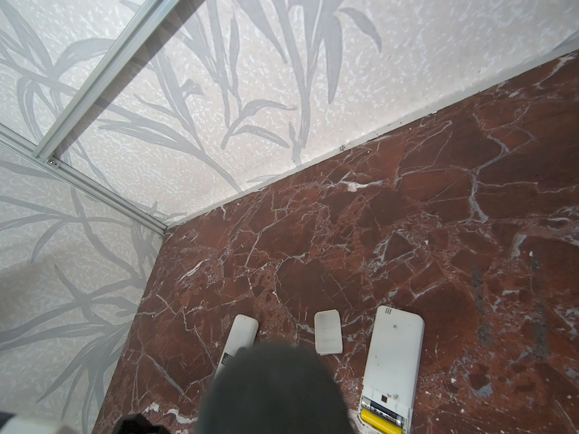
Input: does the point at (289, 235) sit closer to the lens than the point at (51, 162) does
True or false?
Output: True
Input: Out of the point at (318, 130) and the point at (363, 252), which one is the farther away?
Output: The point at (318, 130) is farther.
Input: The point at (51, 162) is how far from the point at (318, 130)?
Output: About 29.3 inches.
